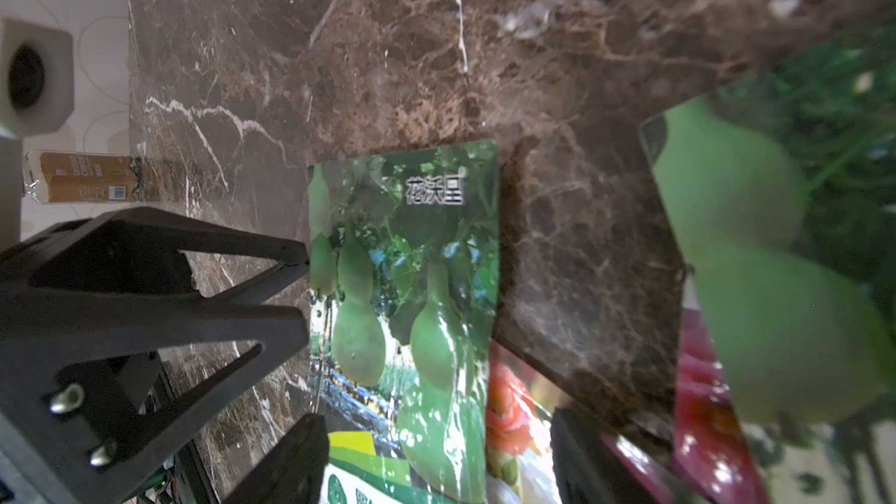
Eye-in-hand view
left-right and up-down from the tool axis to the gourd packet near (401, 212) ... left 1.5 centimeters, up 3.9 centimeters
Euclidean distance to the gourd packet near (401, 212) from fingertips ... 7.0 centimeters
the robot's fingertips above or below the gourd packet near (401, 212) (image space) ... below
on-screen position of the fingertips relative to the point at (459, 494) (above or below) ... above
